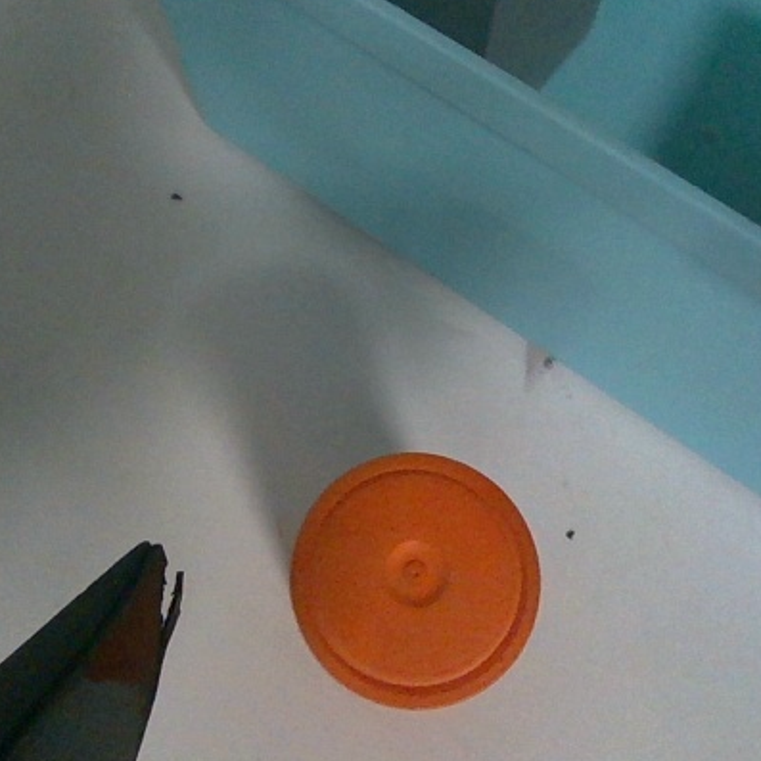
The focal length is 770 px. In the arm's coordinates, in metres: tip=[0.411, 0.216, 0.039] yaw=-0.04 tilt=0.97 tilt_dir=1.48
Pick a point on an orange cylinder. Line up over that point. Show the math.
Orange cylinder: pixel (418, 577)
Going straight down, the gripper lands at: (407, 599)
Offset right in the picture ~ 0.002 m
Offset up in the picture ~ 0.004 m
Picture right, in the arm's axes = (cos(yaw), sin(yaw)) = (cos(-0.04), sin(-0.04)) = (0.999, -0.040)
Picture up, in the arm's axes = (-sin(yaw), cos(yaw)) = (0.040, 0.999)
Move = offset right * picture right + offset up * picture up = 0.002 * (0.999, -0.040) + 0.004 * (0.040, 0.999) = (0.002, 0.004) m
New position = tip + move = (0.411, 0.216) + (0.002, 0.004) = (0.413, 0.220) m
Length of the move = sqrt(0.002**2 + 0.004**2) = 0.004 m
Lined up to begin with (within 0.02 m)? 0.004 < 0.02, so yes
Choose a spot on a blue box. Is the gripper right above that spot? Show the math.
Blue box: pixel (593, 276)
Going straight down, the gripper lands at: (407, 599)
Offset right in the picture ~ 0.049 m
Offset up in the picture ~ 0.084 m
Picture right, in the arm's axes = (cos(yaw), sin(yaw)) = (cos(-0.04), sin(-0.04)) = (0.999, -0.040)
Picture up, in the arm's axes = (-sin(yaw), cos(yaw)) = (0.040, 0.999)
Move = offset right * picture right + offset up * picture up = 0.049 * (0.999, -0.040) + 0.084 * (0.040, 0.999) = (0.052, 0.082) m
New position = tip + move = (0.411, 0.216) + (0.052, 0.082) = (0.463, 0.298) m
Length of the move = sqrt(0.052**2 + 0.082**2) = 0.097 m
Lined up (within 0.02 m)? 0.097 >= 0.02, so no
